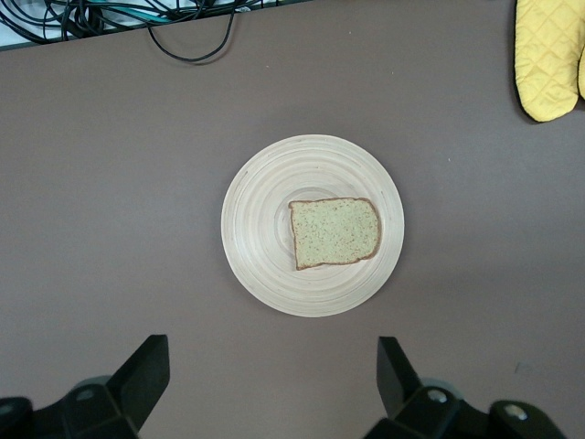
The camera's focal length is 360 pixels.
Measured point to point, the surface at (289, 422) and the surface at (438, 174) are 50.8 cm apart.
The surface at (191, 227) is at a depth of 63.1 cm.
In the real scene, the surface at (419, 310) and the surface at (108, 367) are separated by 56.7 cm, point to point.
